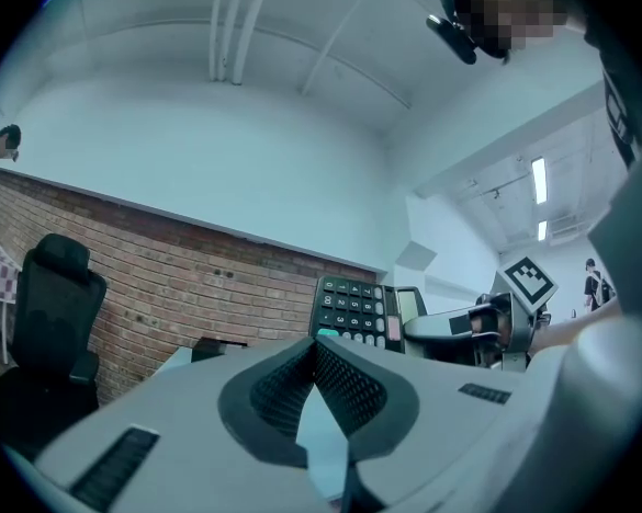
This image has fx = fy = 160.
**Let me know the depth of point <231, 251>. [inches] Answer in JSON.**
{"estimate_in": 34.3}

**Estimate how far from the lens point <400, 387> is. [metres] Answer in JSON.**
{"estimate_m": 0.050}

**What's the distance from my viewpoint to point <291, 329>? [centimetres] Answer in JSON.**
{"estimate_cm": 93.4}

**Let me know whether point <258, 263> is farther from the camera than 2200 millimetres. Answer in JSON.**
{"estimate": false}

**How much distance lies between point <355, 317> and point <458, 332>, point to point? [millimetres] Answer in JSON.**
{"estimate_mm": 118}

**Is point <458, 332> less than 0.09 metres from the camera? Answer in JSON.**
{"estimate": false}

